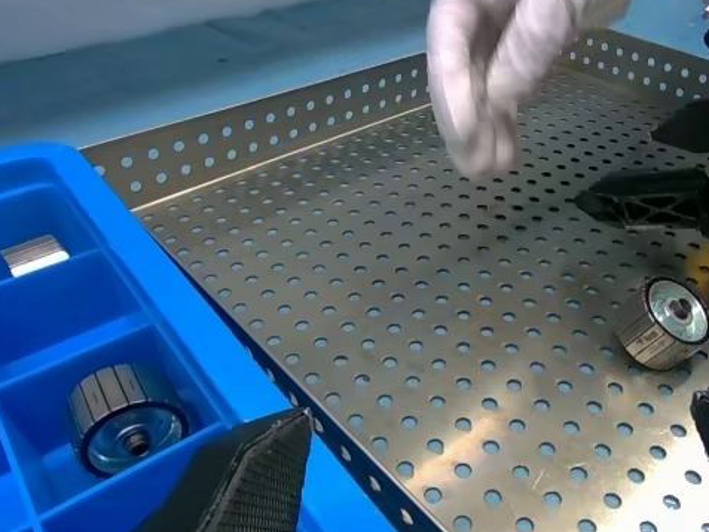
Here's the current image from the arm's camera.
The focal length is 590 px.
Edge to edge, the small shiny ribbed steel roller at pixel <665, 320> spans 41 millimeters.
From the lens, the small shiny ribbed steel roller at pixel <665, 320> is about 260 millimeters away.
